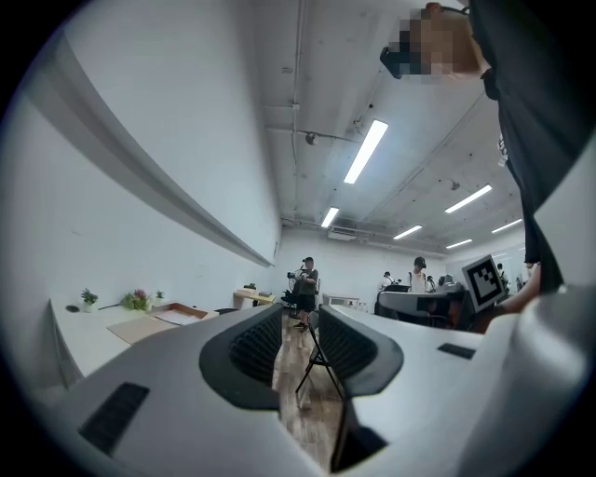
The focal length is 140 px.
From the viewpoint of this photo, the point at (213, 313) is 71 cm away.
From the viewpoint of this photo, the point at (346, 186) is 317 cm away.
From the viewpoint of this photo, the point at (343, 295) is 446 cm away.
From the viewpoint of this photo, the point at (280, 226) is 493 cm away.
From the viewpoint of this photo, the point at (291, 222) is 502 cm away.
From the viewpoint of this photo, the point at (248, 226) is 193 cm away.
